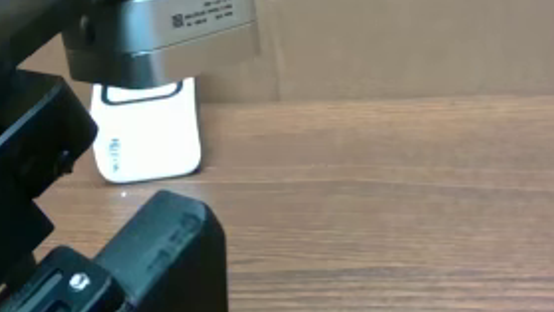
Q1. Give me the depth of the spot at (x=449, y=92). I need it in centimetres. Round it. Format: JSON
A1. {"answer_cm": 62}

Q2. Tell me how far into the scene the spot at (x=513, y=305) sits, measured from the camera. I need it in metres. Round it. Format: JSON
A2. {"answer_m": 0.37}

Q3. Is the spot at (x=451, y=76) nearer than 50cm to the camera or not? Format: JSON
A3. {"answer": false}

